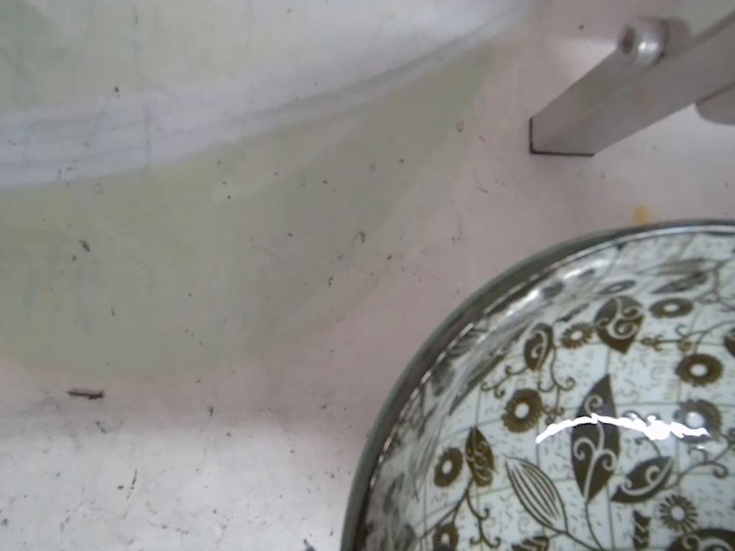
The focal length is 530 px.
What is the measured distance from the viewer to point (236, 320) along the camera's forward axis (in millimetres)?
145

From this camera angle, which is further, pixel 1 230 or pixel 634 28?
pixel 1 230

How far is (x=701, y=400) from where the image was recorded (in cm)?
12.3

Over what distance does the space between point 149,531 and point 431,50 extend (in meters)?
0.146

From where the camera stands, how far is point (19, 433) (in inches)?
5.50

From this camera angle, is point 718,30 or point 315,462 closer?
point 718,30

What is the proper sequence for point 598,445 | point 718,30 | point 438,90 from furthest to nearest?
point 438,90
point 598,445
point 718,30

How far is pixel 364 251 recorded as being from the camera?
0.489 ft

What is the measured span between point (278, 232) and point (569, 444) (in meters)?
0.092

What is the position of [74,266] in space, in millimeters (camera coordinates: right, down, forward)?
(-77, -2, 142)

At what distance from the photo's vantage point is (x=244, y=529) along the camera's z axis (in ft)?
0.474

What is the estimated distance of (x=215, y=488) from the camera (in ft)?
0.472

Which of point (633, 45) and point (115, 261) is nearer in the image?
point (633, 45)

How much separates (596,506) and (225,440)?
0.098 metres

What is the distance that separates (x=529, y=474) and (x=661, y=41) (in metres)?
0.094

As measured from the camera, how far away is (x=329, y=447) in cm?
14.7

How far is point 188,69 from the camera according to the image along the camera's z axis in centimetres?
14.5

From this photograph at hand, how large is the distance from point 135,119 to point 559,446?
136mm

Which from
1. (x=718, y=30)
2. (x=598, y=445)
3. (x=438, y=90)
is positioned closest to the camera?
(x=718, y=30)

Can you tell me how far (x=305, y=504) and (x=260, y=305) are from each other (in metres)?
0.053

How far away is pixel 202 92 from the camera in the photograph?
14.6 cm

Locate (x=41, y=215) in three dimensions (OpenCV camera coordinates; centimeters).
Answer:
(-8.6, -1.5, 14.1)

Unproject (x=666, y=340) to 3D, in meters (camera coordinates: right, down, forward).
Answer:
(0.070, 0.014, 0.121)
